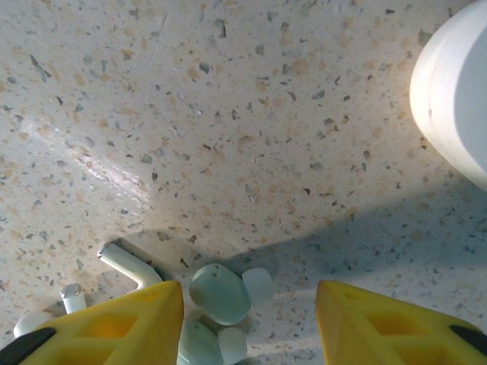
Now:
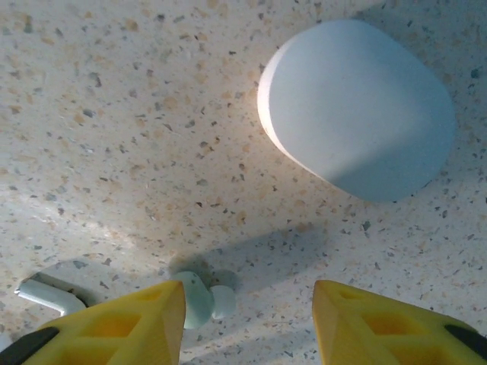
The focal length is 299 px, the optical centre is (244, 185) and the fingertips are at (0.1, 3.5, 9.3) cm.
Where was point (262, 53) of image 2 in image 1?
[426, 16]
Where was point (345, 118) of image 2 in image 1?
out of view
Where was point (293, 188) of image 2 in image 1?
[420, 189]
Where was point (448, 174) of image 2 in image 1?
out of view
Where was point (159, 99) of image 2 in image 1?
[289, 60]
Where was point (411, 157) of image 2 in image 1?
out of view
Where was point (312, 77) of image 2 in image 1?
out of view
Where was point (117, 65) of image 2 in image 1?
[249, 13]
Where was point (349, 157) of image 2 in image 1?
out of view
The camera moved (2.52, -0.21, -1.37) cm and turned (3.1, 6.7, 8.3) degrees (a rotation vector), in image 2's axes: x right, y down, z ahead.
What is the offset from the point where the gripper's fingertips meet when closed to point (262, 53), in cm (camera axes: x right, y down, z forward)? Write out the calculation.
Same point in image 1: (426, 16)
Lens distortion: small
With the camera's turn undone = (426, 16) rotated by (-3.1, -6.7, -8.3) degrees = (354, 25)
Parallax in x = 354 - 262 = 92 px
Pixels from centre = 354 - 244 = 110 px
Depth = (focal length * move right - pixels from centre * move ahead) / parallax = (299 * 2.52 - 110 * (-1.37)) / 92 = (753.48 - (-150.7)) / 92 = 904.18 / 92 = 9.8 cm
Right of the camera = (x - centre x) * depth / focal length = (262 - 244) * 9.8 / 299 = 0.6 cm
Down from the camera = (y - centre y) * depth / focal length = (53 - 185) * 9.8 / 299 = -4.3 cm
Offset = (right, down, depth) - fingertips = (0.6, -4.3, 9.8) - (0.1, 3.5, 9.3) = (0.5, -7.8, 0.5) cm
Between the fingers? no
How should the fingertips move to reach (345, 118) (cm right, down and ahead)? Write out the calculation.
Same point in image 1: out of view, so can't triangulate
Depth by eye ≈ 7.8 cm
Right of the camera = (x - centre x) * depth / focal length = (345 - 244) * 7.8 / 299 = 2.6 cm
Down from the camera = (y - centre y) * depth / focal length = (118 - 185) * 7.8 / 299 = -1.7 cm
Offset = (right, down, depth) - fingertips = (2.6, -1.7, 7.8) - (0.1, 3.5, 9.3) = (2.5, -5.2, -1.5) cm
Between the fingers? no
